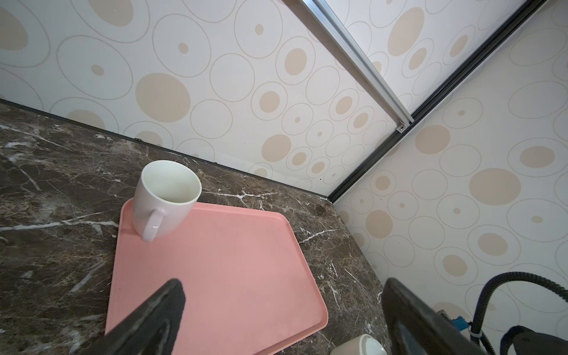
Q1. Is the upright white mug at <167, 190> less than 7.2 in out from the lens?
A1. no

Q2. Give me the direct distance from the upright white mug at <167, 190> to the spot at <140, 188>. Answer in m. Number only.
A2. 0.07

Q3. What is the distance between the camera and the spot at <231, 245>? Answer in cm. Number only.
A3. 40

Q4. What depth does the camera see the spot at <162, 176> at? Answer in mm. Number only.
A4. 310

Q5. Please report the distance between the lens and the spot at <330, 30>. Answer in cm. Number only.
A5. 43

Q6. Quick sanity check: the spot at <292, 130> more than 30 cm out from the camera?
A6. yes

